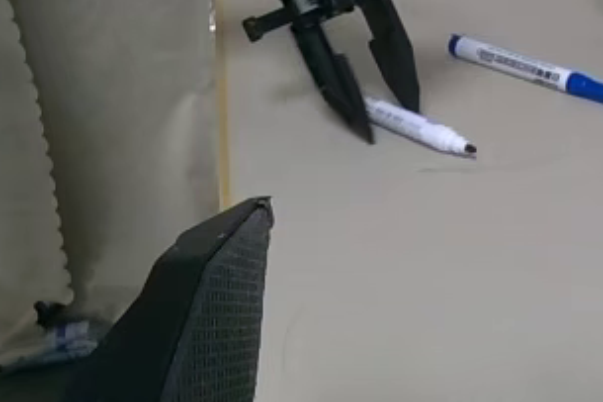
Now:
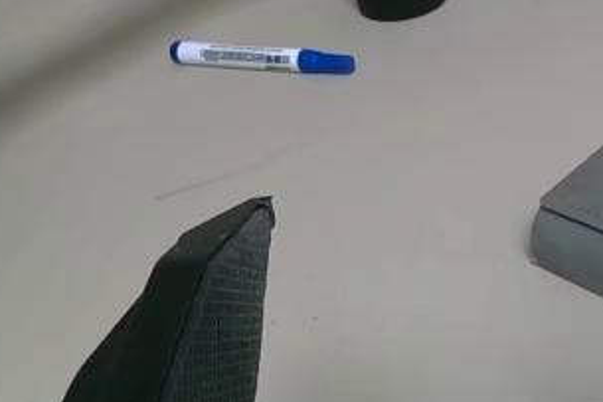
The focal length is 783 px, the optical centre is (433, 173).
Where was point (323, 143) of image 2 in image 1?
[577, 164]
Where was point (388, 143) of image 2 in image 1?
out of view
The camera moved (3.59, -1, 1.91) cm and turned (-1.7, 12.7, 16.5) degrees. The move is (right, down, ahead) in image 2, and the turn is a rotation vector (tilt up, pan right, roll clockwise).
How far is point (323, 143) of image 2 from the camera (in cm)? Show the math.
In image 1: (577, 164)
Lens distortion: small
Corrected for the turn = (577, 164) rotated by (1.7, -12.7, -16.5) degrees = (393, 126)
Disparity in x = 393 - 323 = 70 px
Pixels from centre = 393 - 433 = -40 px
Depth = (focal length × move right - pixels from centre × move ahead) / disparity = (783 × 3.59 - (-40) × 1.91) / 70 = (2810.97 - (-76.4)) / 70 = 2887.37 / 70 = 41.2 cm
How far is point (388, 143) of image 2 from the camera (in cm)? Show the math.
In image 1: out of view, so can't triangulate
Estimated depth ≈ 39.8 cm
